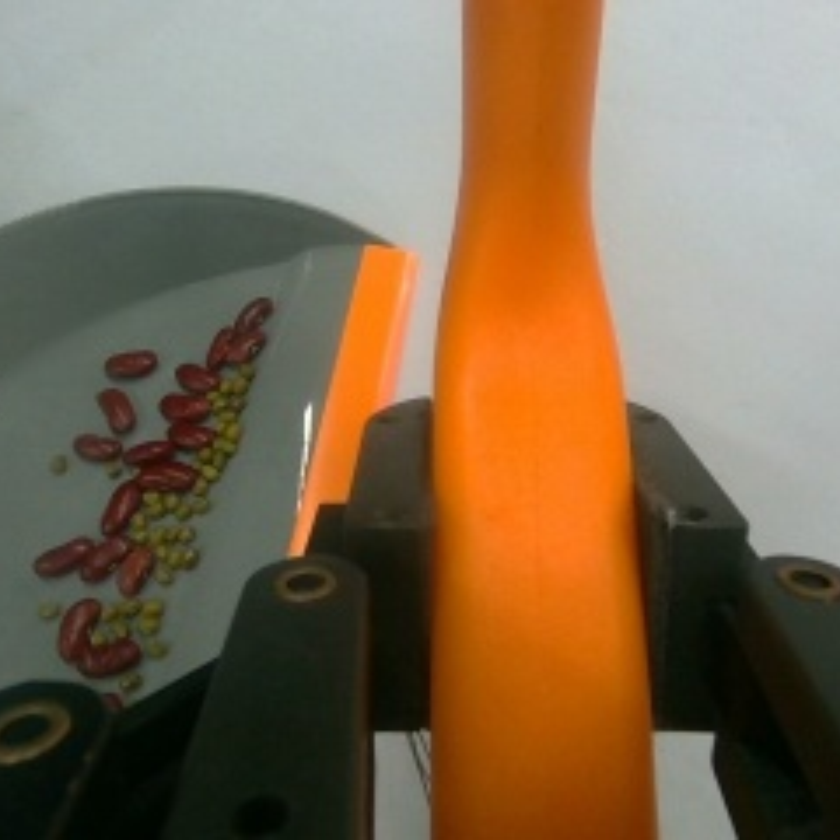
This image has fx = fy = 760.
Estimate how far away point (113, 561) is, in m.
0.204
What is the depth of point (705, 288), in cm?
22.0
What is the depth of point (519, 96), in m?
0.092
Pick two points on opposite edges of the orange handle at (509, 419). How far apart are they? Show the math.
Physical size ~ 2.2 cm
Edge pixels: (436, 422), (625, 416)
Size in pixels = sqrt((625 - 436)**2 + (422 - 416)**2) = 189 px
